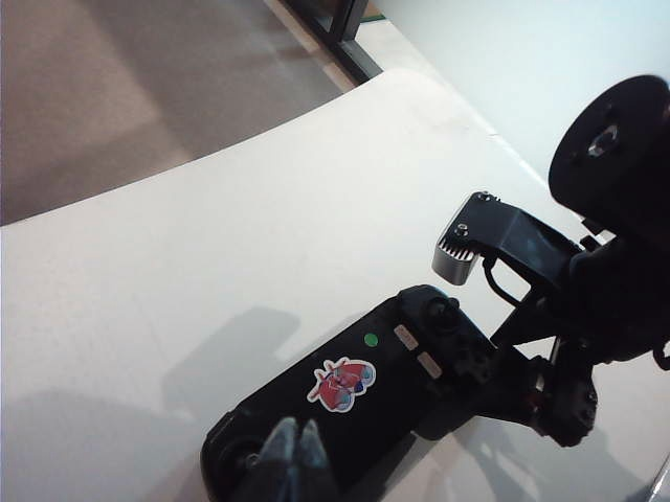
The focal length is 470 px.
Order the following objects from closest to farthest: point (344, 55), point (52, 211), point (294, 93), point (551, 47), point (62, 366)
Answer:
point (62, 366), point (52, 211), point (551, 47), point (294, 93), point (344, 55)

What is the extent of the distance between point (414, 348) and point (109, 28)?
1.687 m

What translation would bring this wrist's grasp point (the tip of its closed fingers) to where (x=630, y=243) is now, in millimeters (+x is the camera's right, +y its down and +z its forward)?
(135, -42, 116)

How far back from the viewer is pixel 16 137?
1.263 meters

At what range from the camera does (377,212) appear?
1.449ft

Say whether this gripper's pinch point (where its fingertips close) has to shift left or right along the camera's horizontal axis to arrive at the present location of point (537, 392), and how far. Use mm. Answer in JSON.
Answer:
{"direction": "right", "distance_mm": 109}

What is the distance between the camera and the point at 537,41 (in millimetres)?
1175

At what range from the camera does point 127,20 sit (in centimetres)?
162.0

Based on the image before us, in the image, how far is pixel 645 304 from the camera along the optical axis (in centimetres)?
23.1

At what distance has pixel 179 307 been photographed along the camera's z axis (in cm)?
33.7

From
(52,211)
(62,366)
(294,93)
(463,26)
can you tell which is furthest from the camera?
(294,93)

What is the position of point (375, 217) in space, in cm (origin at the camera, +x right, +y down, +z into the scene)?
(2.9, -3.3, 43.8)

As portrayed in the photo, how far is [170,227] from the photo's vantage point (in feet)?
1.211

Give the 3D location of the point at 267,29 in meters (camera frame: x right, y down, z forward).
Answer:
(-0.291, -0.848, 1.816)

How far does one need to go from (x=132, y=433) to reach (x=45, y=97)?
55.23 inches

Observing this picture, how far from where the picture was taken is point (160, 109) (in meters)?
1.455

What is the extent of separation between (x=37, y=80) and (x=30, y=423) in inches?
56.82

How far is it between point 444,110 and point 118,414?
0.453 metres

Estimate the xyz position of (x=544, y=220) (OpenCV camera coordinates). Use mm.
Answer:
(213, -34, 505)

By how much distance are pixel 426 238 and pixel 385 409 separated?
180mm

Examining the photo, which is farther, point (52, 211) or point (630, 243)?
point (52, 211)

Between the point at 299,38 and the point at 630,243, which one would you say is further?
the point at 299,38

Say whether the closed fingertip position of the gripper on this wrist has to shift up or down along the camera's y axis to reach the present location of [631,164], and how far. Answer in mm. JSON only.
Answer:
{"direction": "up", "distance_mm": 71}

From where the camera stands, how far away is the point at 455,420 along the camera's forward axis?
0.349 metres

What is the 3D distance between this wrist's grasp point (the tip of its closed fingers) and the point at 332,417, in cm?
21.6

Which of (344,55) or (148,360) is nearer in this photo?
(148,360)

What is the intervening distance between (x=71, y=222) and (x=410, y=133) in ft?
1.104
